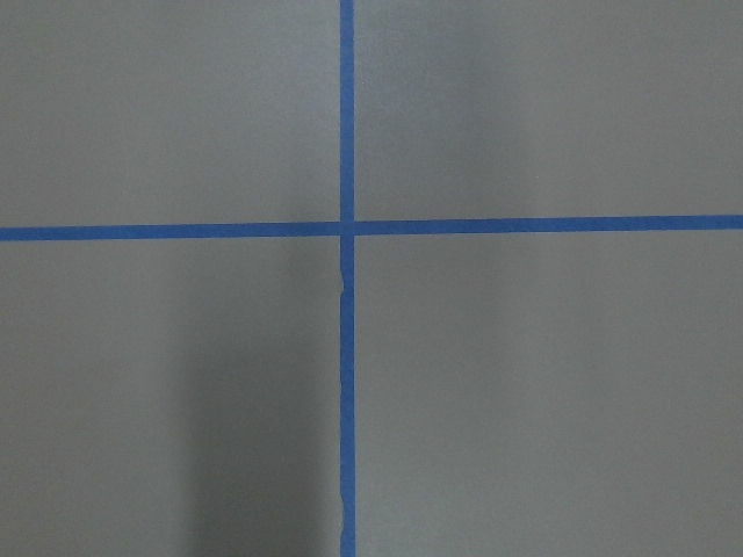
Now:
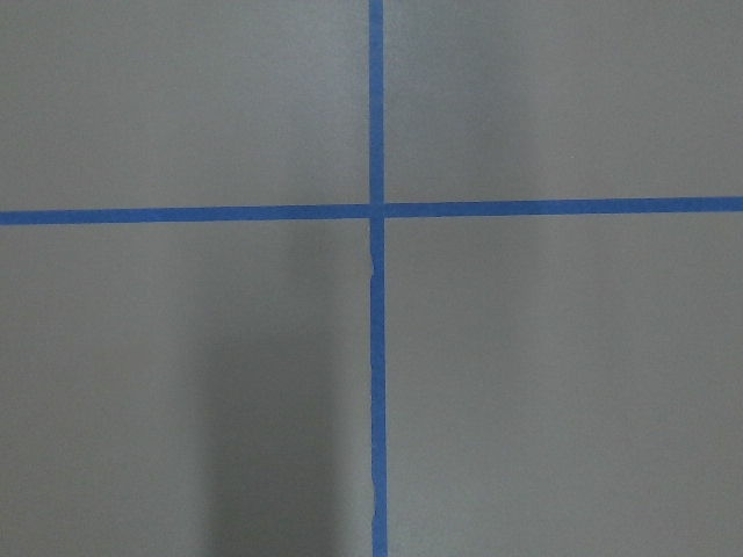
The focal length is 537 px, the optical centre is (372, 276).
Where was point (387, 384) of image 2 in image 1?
[357, 399]
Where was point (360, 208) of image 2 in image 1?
[331, 225]
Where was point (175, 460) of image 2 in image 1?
[147, 475]
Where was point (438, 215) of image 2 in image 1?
[407, 232]
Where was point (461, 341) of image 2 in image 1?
[429, 356]
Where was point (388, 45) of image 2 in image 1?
[359, 67]
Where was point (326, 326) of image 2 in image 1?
[297, 342]
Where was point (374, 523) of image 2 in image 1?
[344, 537]
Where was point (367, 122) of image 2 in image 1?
[338, 142]
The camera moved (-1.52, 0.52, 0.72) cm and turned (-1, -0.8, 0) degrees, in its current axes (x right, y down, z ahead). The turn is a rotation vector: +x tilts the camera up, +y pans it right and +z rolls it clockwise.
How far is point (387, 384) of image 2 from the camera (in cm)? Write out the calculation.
Match in image 1: (357, 399)
Lens distortion: small
Corrected for the turn = (357, 399) rotated by (1, 0.8, 0) degrees = (365, 389)
Shift in x = 365 - 387 = -22 px
Pixels from centre = 365 - 372 = -7 px
Depth = (focal length * move right - pixels from centre * move ahead) / shift = (537 * (-1.52) - (-7) * 0.72) / (-22) = (-816.24 - (-5.04)) / (-22) = -811.2 / (-22) = 36.9 cm
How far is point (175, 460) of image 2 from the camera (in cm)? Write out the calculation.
Match in image 1: (147, 475)
Lens distortion: small
Corrected for the turn = (147, 475) rotated by (1, 0.8, 0) degrees = (157, 463)
Shift in x = 157 - 175 = -18 px
Pixels from centre = 157 - 372 = -215 px
Depth = (focal length * move right - pixels from centre * move ahead) / shift = (537 * (-1.52) - (-215) * 0.72) / (-18) = (-816.24 - (-154.8)) / (-18) = -661.44 / (-18) = 36.7 cm
